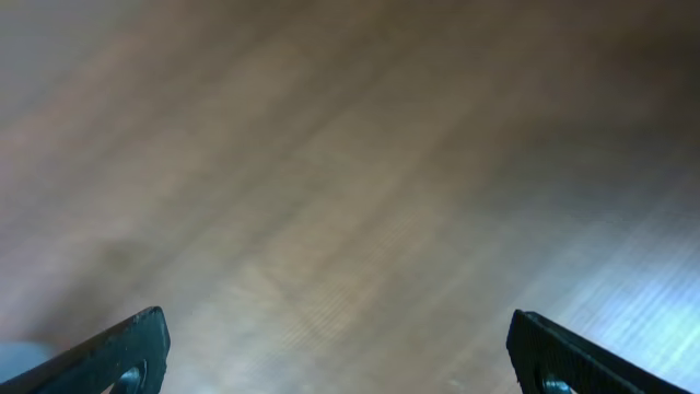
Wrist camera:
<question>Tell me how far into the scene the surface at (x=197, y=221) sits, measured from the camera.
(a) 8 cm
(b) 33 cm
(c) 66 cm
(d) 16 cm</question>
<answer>b</answer>
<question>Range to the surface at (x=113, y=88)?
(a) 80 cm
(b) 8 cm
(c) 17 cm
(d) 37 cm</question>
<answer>d</answer>
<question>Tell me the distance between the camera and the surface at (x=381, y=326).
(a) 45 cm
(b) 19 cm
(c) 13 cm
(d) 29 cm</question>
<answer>d</answer>
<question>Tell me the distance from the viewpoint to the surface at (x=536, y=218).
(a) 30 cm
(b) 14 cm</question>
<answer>a</answer>
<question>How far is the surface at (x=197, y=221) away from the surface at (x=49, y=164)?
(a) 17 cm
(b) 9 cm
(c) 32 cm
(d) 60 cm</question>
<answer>a</answer>
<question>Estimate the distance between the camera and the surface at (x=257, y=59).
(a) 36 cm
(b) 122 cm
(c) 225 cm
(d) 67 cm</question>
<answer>a</answer>
